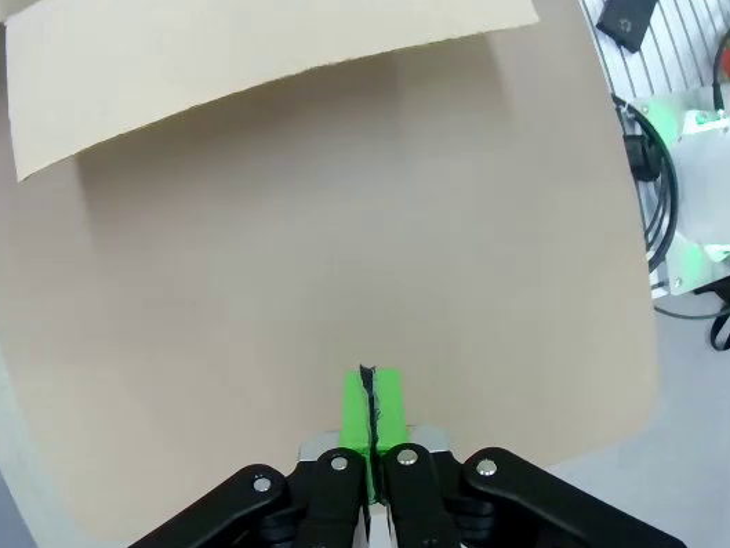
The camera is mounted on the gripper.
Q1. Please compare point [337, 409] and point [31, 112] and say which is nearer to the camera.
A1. Point [31, 112]

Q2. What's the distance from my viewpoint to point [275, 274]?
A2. 385 mm

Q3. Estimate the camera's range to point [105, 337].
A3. 390 mm

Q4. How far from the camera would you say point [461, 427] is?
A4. 400 mm

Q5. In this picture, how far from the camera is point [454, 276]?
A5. 387 mm

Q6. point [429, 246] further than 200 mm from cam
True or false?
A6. True

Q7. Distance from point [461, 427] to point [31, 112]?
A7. 407 mm

